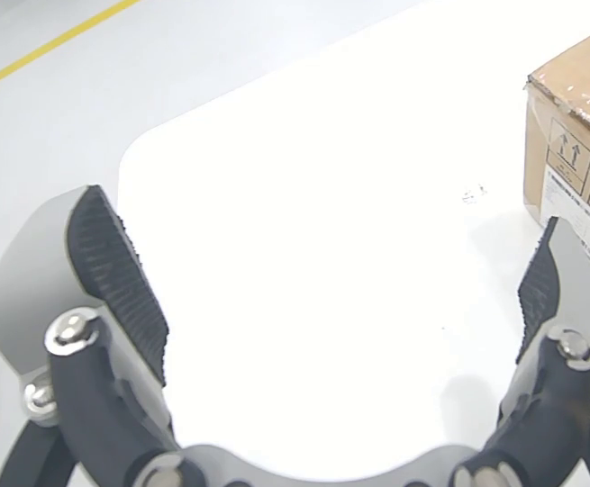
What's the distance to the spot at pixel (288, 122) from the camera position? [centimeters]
Close to 51 cm.
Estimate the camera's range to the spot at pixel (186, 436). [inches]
The depth is 16 in.
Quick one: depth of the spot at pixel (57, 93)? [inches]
It's about 78 in away.
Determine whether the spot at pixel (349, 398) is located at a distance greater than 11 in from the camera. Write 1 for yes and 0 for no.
1
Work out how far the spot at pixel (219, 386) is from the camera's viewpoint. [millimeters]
Roughly 423 mm from the viewpoint.
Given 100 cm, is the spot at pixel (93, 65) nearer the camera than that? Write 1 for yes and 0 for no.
0
